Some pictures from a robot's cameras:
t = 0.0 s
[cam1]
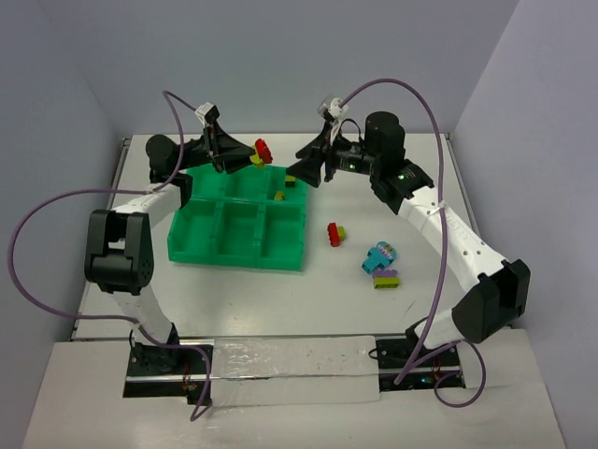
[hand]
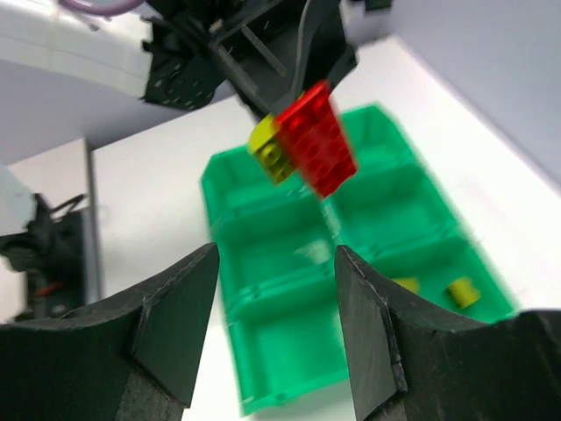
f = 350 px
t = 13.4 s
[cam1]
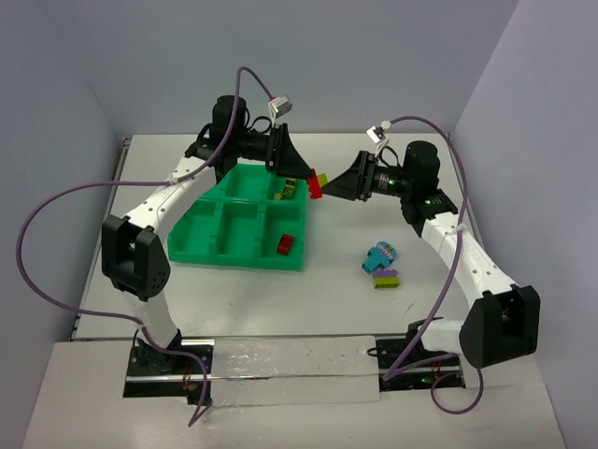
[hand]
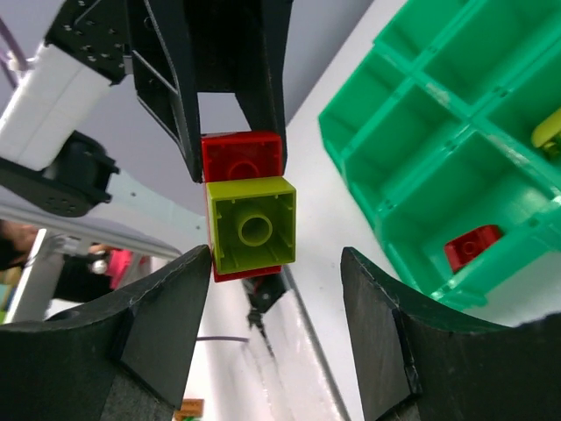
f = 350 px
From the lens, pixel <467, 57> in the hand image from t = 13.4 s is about 0.412 m away.
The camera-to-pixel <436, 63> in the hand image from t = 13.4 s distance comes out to 0.409 m.
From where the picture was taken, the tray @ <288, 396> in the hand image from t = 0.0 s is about 0.352 m away.
